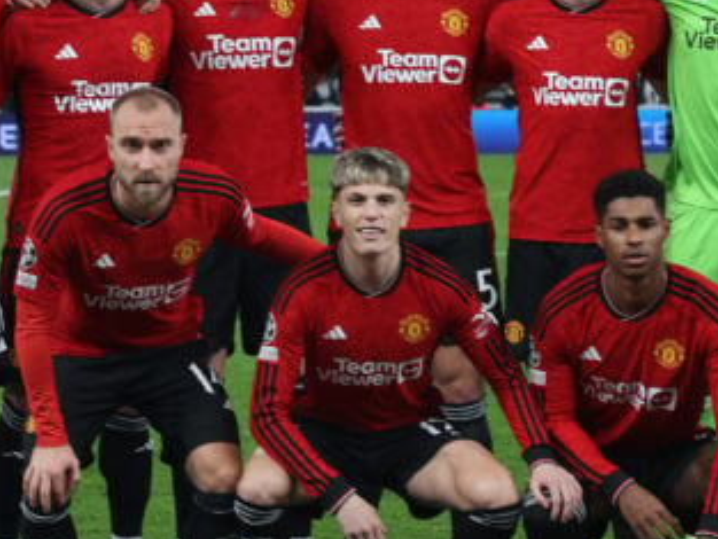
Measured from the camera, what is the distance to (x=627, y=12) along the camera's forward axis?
6.26 metres

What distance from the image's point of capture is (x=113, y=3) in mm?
6169

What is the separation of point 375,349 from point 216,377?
0.60 m

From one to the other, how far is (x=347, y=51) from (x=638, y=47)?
87 centimetres

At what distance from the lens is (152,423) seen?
19.6 ft

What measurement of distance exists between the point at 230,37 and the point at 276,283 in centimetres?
75

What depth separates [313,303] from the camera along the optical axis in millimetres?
5657

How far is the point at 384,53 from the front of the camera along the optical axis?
6.30m

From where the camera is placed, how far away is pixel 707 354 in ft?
18.5

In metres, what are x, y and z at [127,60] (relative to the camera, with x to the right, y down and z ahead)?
(-0.67, -0.61, 6.10)

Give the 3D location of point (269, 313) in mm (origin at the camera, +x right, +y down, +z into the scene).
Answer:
(-262, 128, 6131)

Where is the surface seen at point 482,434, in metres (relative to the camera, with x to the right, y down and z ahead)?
(0.36, 0.48, 6.06)

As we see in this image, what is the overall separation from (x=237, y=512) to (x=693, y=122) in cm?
185

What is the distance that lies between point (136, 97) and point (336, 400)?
102 cm

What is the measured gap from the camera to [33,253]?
5638 millimetres

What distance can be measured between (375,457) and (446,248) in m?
0.80

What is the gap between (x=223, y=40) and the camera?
6.29m

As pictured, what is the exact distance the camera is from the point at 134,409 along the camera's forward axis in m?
5.94
